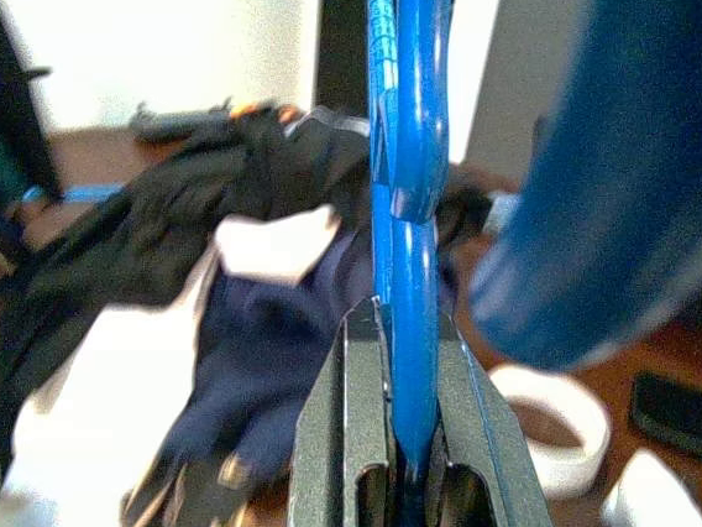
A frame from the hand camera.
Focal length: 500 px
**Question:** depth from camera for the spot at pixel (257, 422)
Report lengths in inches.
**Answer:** I'd estimate 11.3 in.

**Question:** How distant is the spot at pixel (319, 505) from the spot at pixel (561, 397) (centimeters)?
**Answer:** 33.1 cm or so.

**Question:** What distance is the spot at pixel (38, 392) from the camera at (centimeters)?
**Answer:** The depth is 33.5 cm.

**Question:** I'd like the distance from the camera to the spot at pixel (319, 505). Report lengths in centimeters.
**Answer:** Approximately 6.3 cm.

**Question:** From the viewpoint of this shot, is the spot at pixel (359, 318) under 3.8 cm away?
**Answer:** Nope.

